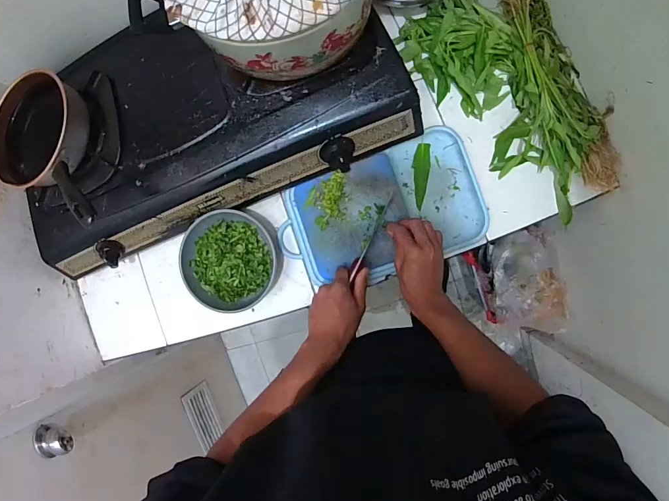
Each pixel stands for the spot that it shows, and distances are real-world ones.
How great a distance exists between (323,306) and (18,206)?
607mm

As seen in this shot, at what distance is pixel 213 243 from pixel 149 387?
0.579 metres

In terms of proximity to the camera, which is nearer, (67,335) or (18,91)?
(18,91)

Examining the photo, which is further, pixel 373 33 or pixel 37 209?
pixel 37 209

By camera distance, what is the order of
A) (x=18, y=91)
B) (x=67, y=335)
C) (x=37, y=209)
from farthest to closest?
(x=67, y=335), (x=37, y=209), (x=18, y=91)

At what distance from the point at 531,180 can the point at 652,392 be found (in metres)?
0.542

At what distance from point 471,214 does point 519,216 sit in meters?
0.089

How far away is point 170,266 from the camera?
705 millimetres

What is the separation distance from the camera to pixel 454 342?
48.8 centimetres

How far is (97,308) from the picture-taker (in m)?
0.729

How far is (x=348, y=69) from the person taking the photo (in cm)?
53.8

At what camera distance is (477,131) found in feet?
2.143

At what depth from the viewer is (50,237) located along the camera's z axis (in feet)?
1.978

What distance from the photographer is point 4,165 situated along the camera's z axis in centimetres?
50.8

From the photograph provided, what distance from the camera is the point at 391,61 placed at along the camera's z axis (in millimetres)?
542

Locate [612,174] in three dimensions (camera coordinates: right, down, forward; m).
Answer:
(0.498, -0.122, 0.590)

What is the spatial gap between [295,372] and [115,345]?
44.7 cm

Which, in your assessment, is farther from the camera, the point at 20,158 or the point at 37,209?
the point at 37,209

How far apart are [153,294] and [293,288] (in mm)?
270

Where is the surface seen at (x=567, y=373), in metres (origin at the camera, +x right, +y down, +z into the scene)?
(0.694, 0.378, 1.025)

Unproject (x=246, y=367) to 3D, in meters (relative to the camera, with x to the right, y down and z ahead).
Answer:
(-0.351, 0.484, 1.586)

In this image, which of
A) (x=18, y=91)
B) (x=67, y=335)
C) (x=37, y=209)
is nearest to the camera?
(x=18, y=91)

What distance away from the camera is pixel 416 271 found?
1.864 ft
